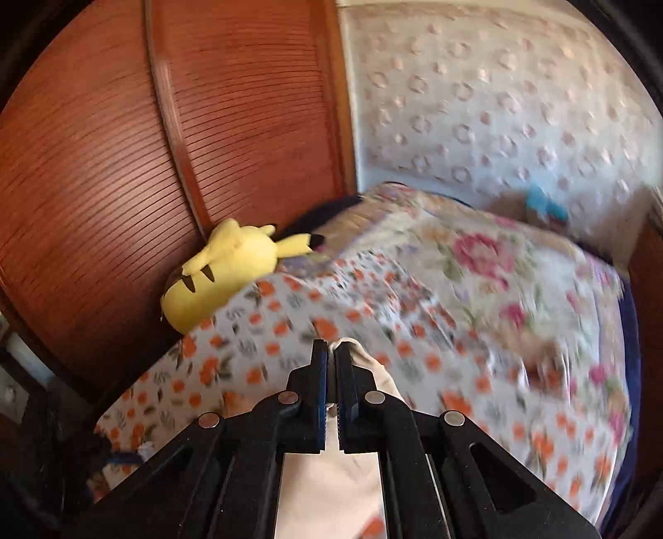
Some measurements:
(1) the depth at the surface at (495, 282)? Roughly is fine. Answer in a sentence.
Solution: Looking through the camera, the surface at (495, 282) is about 72 centimetres away.
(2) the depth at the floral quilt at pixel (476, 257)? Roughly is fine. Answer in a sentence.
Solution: Looking through the camera, the floral quilt at pixel (476, 257) is about 83 centimetres away.
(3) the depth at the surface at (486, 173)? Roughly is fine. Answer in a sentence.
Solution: Looking through the camera, the surface at (486, 173) is about 142 centimetres away.
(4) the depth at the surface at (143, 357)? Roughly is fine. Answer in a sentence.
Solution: Looking through the camera, the surface at (143, 357) is about 69 centimetres away.
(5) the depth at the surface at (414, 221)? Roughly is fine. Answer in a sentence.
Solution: Looking through the camera, the surface at (414, 221) is about 103 centimetres away.
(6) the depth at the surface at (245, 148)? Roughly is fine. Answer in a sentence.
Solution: Looking through the camera, the surface at (245, 148) is about 73 centimetres away.
